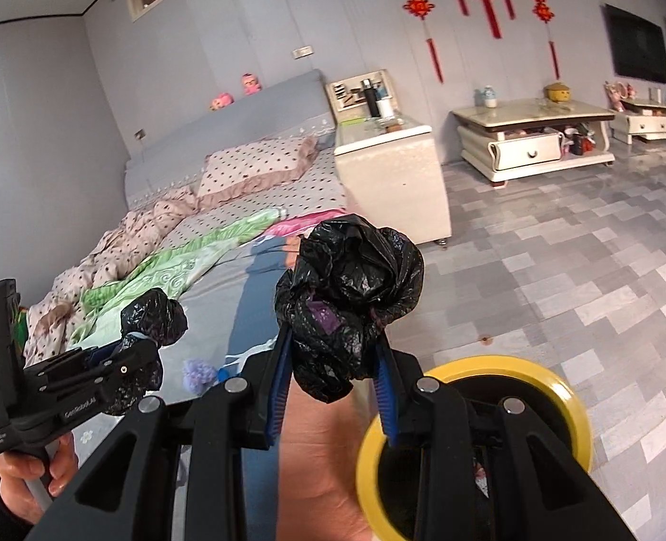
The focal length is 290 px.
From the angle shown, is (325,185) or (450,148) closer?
(325,185)

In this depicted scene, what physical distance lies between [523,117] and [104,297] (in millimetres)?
2672

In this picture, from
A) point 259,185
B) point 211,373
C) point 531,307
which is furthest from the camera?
point 259,185

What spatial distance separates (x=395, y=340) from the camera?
3.541 ft

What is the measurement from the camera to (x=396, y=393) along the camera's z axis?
0.249 feet

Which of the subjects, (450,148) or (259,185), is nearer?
(259,185)

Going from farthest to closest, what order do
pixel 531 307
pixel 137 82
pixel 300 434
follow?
1. pixel 137 82
2. pixel 531 307
3. pixel 300 434

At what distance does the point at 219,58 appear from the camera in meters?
1.799

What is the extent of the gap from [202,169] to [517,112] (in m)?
2.406

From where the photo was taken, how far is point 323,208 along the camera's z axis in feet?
3.555

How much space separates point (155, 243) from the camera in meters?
1.528

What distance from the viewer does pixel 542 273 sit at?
3.408 ft

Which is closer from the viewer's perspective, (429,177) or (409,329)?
(409,329)

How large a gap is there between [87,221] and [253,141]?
5.083 ft

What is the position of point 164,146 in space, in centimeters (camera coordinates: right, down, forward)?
(-146.3, -105.5, 207.1)

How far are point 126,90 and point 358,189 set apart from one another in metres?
2.565

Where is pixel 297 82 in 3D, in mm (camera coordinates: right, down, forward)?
(-263, -1369, 1812)

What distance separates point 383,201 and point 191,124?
182.8cm

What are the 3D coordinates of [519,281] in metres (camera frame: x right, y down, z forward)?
(0.792, 0.058, 1.067)

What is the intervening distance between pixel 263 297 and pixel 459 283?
0.891 m

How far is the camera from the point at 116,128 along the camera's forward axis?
81.35 inches

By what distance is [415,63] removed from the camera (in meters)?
1.802

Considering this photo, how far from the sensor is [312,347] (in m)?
0.109
